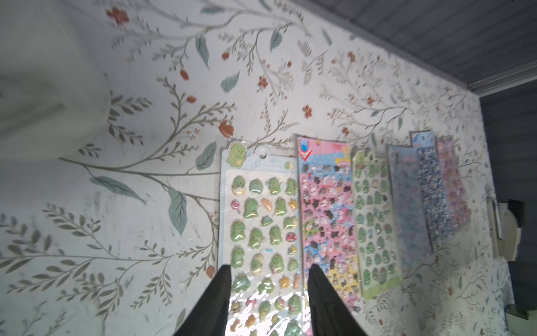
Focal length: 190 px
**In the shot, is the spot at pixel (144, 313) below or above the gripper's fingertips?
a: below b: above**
a

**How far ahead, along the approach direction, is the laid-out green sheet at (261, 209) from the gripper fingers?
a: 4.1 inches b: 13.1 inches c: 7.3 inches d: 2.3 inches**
a

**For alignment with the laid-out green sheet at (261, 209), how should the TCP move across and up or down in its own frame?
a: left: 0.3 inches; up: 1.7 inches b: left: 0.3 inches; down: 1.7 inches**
b

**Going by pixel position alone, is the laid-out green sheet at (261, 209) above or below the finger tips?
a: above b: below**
a

